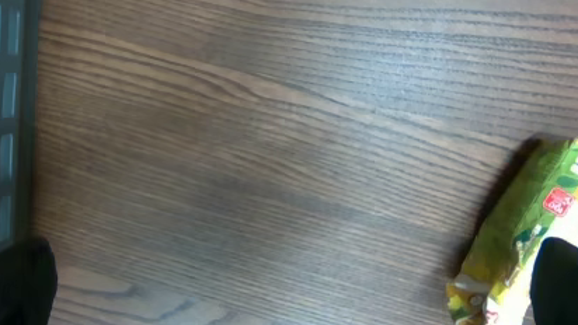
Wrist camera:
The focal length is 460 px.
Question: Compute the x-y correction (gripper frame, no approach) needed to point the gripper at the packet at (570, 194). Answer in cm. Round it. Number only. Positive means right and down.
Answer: (17, 9)

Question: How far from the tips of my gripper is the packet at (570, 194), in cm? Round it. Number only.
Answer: 24

